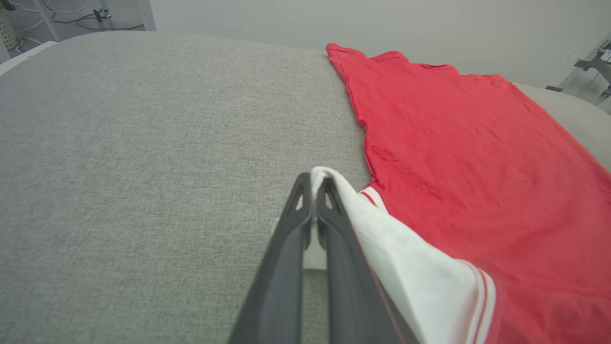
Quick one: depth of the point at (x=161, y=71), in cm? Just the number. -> 26.4
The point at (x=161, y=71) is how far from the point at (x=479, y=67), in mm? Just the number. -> 787
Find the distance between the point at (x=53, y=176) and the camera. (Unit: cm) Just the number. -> 16.4
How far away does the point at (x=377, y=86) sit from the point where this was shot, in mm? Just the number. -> 295
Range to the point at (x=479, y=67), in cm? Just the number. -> 65.2
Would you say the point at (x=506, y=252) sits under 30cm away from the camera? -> yep
